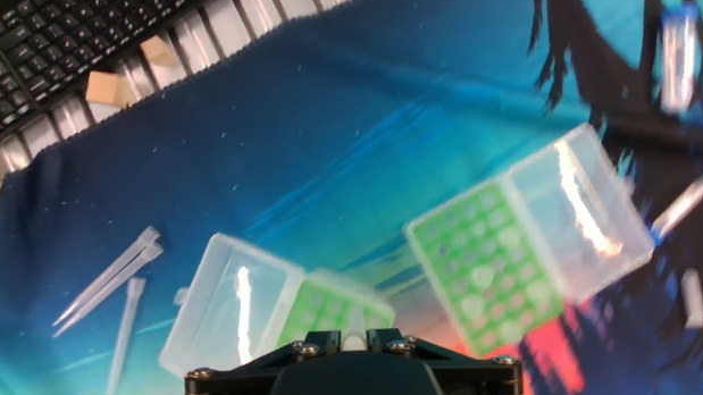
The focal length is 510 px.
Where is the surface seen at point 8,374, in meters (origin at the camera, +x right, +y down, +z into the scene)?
(-0.377, 0.194, 0.566)

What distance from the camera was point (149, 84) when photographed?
0.58 metres

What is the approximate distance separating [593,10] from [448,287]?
14.42 inches

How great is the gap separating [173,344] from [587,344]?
0.43 metres

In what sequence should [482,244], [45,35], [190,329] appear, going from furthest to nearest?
[45,35], [190,329], [482,244]

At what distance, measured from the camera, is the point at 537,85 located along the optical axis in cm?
56.9

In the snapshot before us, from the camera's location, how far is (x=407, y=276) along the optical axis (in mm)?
566

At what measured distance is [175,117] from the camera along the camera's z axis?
0.57 metres

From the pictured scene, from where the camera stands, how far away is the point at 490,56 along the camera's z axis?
1.873 ft

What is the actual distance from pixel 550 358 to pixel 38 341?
0.56 m

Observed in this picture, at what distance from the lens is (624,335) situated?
0.56 m

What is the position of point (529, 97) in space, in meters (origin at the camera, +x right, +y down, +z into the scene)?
(0.196, -0.111, 0.565)

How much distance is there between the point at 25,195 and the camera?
54.6cm

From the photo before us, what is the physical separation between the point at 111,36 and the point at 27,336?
1.114 feet

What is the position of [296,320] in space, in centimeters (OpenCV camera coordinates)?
(-4.6, 10.4, 43.5)

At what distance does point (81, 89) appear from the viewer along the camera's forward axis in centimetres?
57.4

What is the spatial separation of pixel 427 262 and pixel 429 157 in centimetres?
16.7

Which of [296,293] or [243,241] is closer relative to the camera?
[296,293]

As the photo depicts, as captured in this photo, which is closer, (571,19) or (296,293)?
(296,293)

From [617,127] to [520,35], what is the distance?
0.14 m

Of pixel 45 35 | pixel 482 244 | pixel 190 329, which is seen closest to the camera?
pixel 482 244

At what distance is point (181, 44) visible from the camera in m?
0.58

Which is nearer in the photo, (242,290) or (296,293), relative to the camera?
(296,293)
